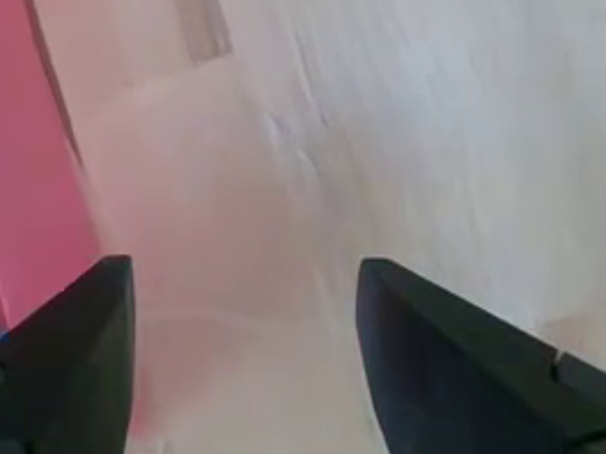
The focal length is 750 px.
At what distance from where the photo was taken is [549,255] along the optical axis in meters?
0.174

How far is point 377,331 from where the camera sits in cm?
10.2

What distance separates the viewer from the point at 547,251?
6.86 inches

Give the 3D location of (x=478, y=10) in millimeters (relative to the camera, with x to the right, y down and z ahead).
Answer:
(39, -49, 171)

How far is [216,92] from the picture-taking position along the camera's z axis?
6.85 inches

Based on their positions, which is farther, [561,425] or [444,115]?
[444,115]

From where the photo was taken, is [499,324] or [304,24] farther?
[304,24]

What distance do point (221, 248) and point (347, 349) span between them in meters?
0.037

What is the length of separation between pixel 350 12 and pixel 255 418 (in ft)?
0.318

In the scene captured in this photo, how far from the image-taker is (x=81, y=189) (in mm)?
176

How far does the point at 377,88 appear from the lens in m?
0.173

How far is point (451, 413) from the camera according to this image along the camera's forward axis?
0.274ft

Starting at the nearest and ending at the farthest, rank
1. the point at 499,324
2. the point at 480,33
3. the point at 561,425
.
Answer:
the point at 561,425 < the point at 499,324 < the point at 480,33

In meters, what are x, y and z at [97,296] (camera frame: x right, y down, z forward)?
(-0.025, 0.009, 0.088)

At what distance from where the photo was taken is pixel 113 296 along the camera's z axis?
8.9cm

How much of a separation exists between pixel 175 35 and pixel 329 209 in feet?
0.181

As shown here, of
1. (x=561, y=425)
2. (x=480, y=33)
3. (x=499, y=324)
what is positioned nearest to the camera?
(x=561, y=425)

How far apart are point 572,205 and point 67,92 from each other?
11.9cm

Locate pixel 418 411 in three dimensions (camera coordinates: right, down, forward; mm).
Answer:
(13, 21, 91)

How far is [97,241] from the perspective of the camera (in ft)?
0.580

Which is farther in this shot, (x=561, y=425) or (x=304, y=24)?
(x=304, y=24)

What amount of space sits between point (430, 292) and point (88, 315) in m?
0.043

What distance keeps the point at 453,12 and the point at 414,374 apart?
0.105 m
